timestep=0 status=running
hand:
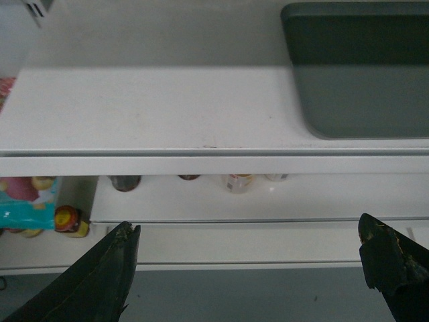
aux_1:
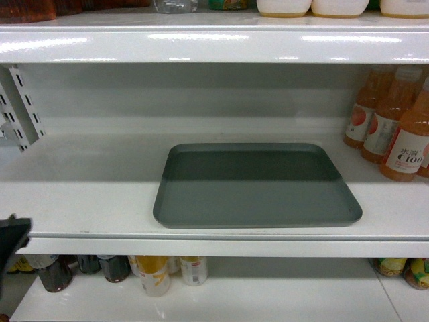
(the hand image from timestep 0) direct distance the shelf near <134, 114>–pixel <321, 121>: 0.227 metres
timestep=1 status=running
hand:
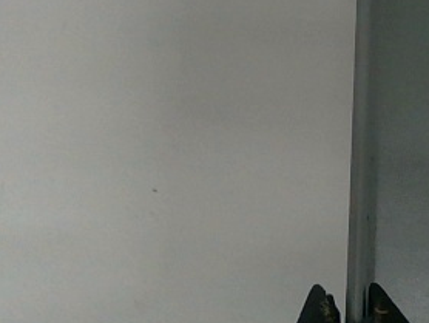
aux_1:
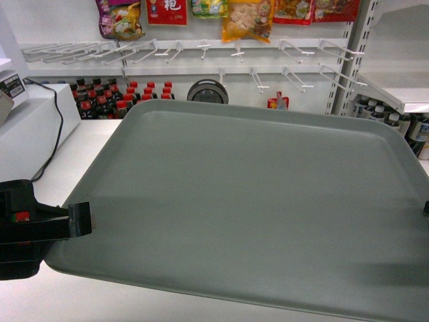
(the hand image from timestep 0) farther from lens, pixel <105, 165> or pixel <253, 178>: pixel <253, 178>
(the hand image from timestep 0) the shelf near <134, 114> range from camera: 0.333 metres
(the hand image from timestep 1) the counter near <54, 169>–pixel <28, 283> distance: 0.046 metres
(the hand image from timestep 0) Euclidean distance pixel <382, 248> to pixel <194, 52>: 0.372 metres
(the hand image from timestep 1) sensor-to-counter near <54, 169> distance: 0.256 metres
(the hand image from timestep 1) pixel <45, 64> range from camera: 0.271 metres
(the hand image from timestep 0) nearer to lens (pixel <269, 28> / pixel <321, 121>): pixel <321, 121>
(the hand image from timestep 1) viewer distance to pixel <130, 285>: 0.242 metres
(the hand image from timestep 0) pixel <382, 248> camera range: 0.084 metres
